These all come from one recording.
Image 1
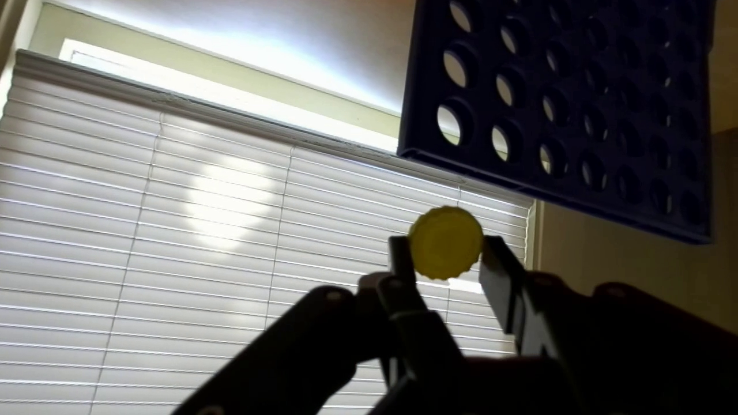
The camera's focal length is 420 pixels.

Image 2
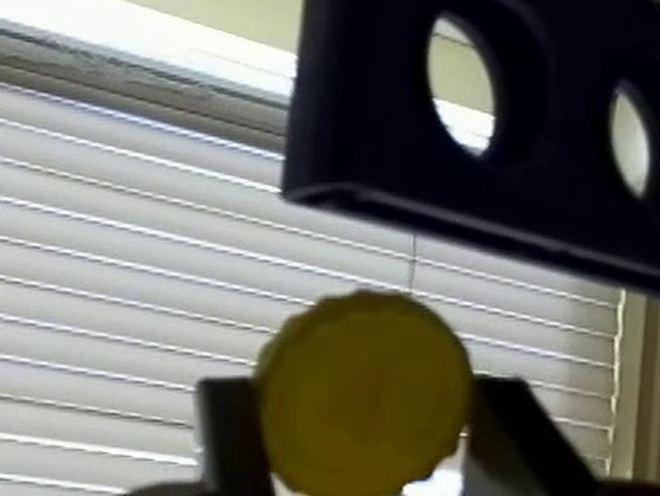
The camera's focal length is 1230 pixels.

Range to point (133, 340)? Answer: ~26.6 inches
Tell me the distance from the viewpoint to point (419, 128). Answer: ~6.8 inches
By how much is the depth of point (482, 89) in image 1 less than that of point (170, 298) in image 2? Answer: 18.4 inches
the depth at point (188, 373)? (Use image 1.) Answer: ~22.8 inches
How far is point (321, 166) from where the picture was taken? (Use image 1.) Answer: ~27.4 inches
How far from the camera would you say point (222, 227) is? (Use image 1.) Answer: ~24.4 inches
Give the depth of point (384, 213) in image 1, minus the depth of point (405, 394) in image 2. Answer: 22.3 inches
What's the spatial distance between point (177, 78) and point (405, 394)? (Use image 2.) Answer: ~21.5 inches
